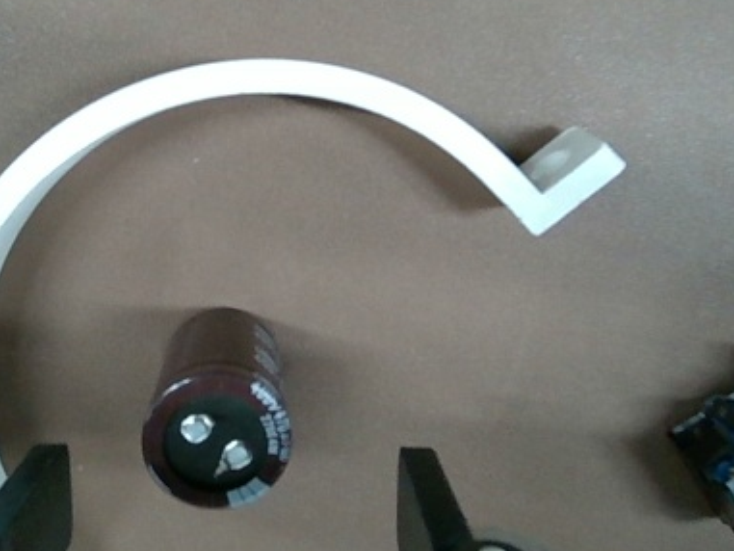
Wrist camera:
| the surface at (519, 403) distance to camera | 21.1 cm |
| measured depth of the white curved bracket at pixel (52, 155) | 15.1 cm |
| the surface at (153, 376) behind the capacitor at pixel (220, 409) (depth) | 4.4 cm |
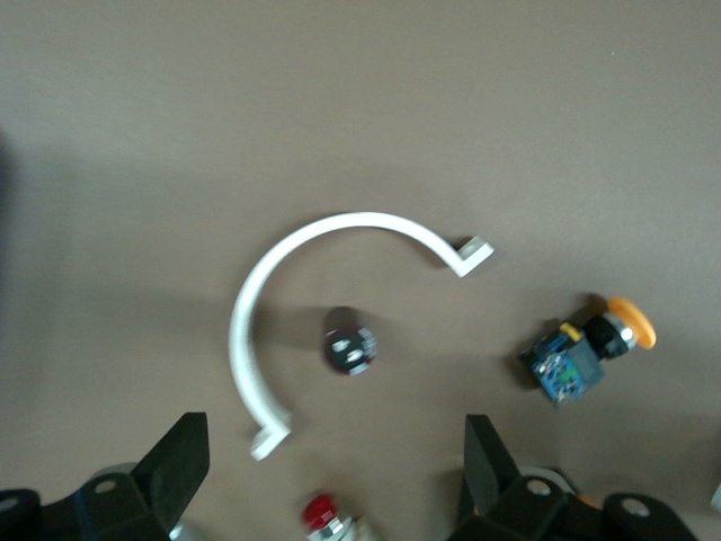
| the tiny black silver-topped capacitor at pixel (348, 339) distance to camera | 24.6 cm |
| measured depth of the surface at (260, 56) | 26.1 cm |
